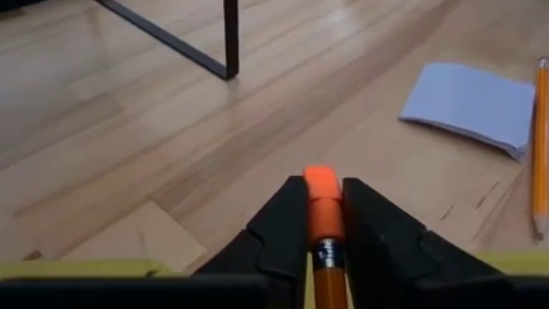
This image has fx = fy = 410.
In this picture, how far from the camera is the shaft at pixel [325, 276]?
3.7 in
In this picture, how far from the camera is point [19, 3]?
13.6 in
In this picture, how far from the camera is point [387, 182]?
8.9 in
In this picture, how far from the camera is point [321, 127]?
10.1 in
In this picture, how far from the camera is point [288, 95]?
10.9 in
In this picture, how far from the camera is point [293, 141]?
9.7 in
